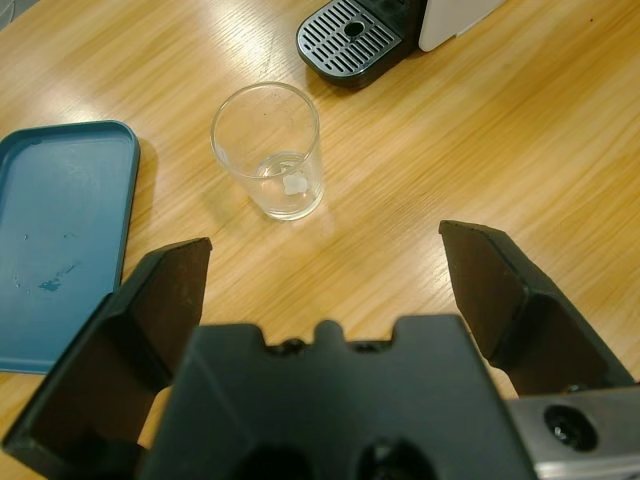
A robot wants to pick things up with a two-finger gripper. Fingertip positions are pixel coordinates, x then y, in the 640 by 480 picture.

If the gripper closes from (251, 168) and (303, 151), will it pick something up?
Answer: No

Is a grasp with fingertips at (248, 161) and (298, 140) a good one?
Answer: No

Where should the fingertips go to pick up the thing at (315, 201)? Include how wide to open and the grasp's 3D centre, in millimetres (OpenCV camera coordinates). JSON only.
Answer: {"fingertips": [[217, 175], [328, 126]], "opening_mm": 90, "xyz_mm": [-39, -80, 220]}

